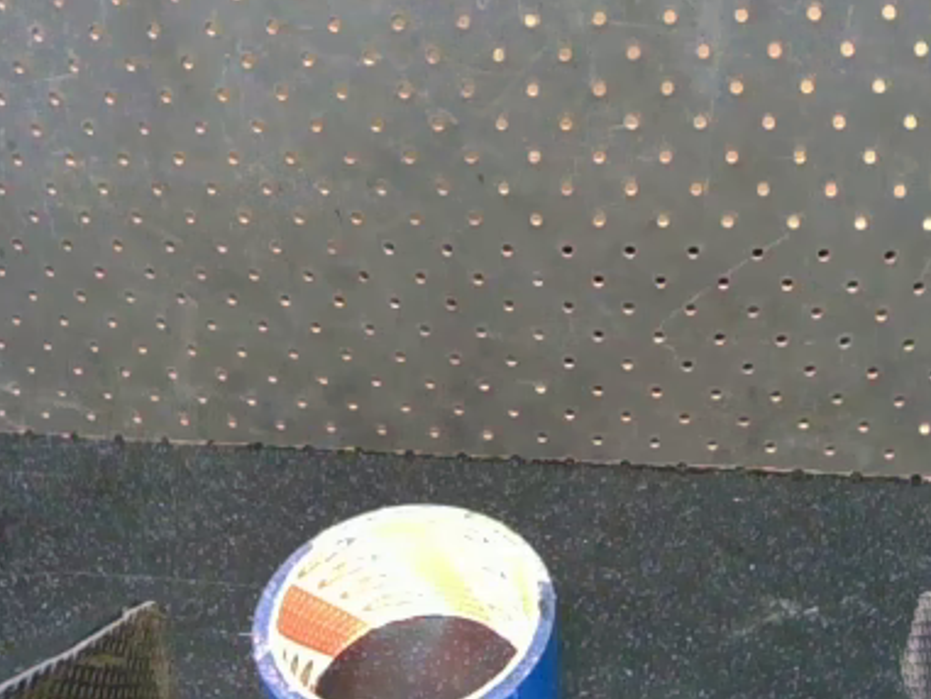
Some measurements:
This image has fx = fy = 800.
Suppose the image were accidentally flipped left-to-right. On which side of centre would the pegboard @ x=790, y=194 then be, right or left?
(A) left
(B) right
(A)
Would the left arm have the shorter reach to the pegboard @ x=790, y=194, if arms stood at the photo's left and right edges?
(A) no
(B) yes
(A)
